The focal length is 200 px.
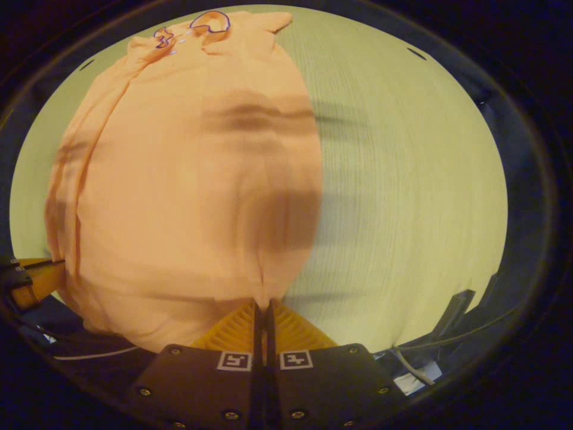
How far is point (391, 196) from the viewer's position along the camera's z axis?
0.440 feet

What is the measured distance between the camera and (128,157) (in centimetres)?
10.6

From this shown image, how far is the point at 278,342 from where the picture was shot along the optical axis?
0.078m

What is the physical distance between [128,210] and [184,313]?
0.104 m

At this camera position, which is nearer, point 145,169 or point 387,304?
point 145,169

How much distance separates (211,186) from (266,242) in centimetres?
5.6

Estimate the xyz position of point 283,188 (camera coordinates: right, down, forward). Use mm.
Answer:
(-2, -20, 124)

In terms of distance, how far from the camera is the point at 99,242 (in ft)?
0.340

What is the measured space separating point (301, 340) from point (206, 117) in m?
0.174

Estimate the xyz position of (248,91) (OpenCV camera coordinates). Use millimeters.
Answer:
(-26, -112, 120)

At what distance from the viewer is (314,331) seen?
0.296 feet

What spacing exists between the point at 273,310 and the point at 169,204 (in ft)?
0.360

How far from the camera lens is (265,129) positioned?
0.121m

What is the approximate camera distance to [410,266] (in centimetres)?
13.7

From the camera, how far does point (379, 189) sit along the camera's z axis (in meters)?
0.133

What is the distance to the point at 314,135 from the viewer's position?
12.8 centimetres

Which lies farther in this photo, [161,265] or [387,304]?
[387,304]

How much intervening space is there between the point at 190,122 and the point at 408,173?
0.180 m

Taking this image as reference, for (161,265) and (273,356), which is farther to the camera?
(161,265)

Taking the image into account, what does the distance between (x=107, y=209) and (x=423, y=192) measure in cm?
27.1

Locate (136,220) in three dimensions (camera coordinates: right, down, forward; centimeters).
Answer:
(-11.0, 0.4, 11.0)
